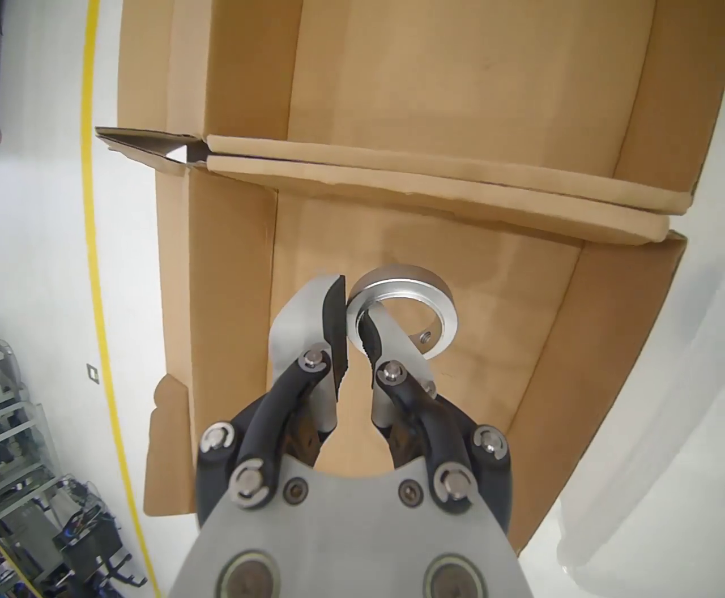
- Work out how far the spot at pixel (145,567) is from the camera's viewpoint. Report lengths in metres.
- Estimated at 2.401 m.
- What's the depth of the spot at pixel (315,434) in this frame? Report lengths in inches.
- The camera is 3.8 in from the spot at pixel (315,434).
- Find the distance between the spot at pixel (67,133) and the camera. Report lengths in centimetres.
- The spot at pixel (67,133) sits about 126.9 cm away.
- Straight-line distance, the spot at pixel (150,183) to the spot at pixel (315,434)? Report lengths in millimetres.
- Best guess: 1496 mm.
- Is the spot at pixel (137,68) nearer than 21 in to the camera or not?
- Yep.
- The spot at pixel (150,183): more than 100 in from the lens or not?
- Nope.
